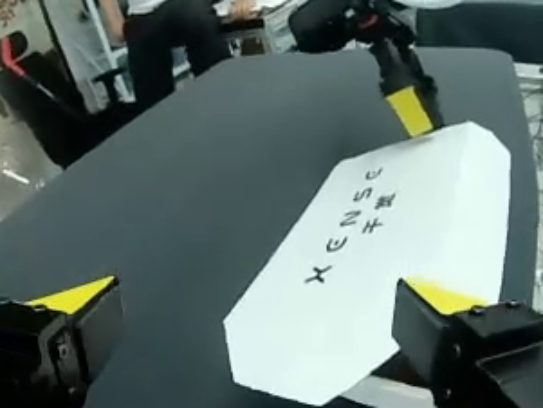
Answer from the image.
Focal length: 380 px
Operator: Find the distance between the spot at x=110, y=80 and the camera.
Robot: 192 centimeters or so.
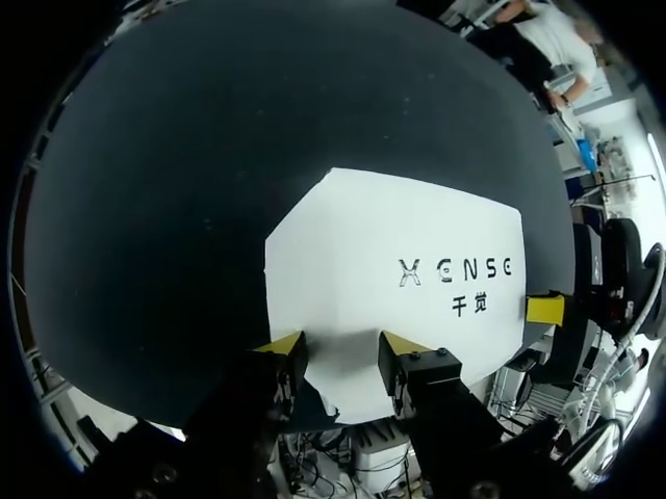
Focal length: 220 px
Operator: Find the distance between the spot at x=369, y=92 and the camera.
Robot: 18 centimeters or so.
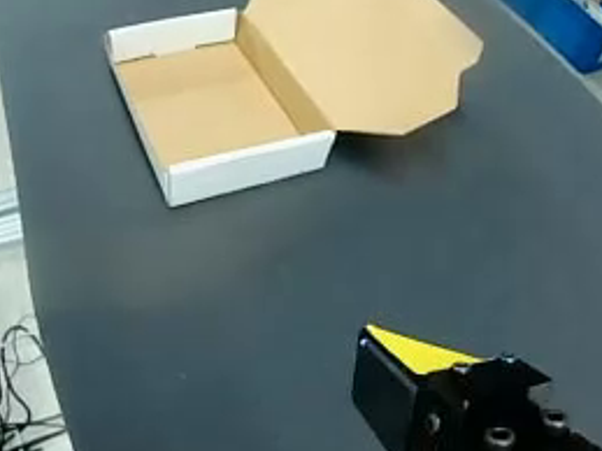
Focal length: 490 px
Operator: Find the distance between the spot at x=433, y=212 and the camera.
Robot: 42 centimeters or so.
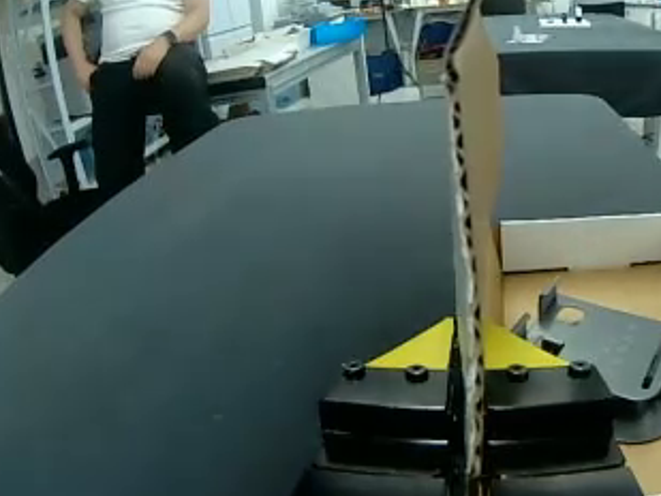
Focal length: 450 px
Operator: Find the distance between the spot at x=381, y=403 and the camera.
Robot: 8 centimeters or so.
